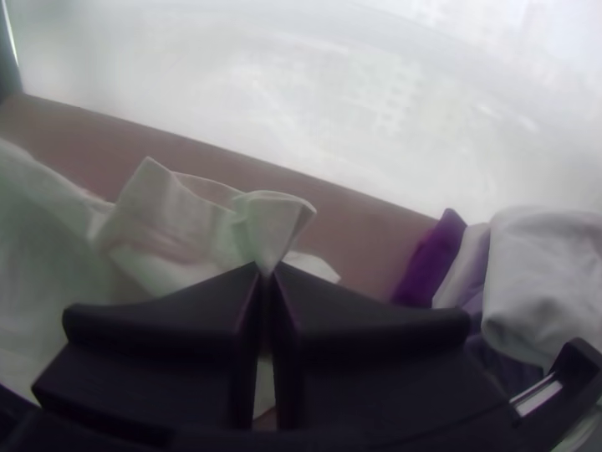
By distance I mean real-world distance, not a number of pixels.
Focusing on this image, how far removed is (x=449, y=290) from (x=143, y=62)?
681 millimetres

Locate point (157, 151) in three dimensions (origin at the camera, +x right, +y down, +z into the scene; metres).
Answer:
(-0.201, -0.101, 0.358)

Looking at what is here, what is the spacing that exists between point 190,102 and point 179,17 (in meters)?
0.18

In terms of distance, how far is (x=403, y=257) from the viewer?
328mm

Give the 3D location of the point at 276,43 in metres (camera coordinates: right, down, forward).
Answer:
(-0.036, -0.317, 0.428)

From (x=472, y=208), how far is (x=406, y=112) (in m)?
0.25

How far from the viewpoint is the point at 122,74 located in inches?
20.20

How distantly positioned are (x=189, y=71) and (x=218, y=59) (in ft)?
0.24

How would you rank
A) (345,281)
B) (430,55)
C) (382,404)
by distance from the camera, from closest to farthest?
1. (382,404)
2. (345,281)
3. (430,55)

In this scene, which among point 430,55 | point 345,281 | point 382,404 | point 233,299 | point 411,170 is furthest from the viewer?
point 411,170

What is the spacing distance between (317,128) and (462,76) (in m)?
0.29

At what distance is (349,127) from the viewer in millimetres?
495

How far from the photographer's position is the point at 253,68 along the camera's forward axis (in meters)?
0.46

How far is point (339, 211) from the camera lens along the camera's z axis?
1.155ft

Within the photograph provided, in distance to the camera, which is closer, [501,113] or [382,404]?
[382,404]

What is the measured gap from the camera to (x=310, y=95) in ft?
1.56

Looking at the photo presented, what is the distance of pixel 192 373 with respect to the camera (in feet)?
0.12

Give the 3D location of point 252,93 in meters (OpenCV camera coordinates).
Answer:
(-0.088, -0.247, 0.491)

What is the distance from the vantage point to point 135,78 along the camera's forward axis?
0.52 m

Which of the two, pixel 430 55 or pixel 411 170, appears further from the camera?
pixel 411 170

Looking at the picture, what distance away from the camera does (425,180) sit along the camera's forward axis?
517mm

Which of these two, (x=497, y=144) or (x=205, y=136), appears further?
(x=205, y=136)

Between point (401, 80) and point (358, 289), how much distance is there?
35.4 cm
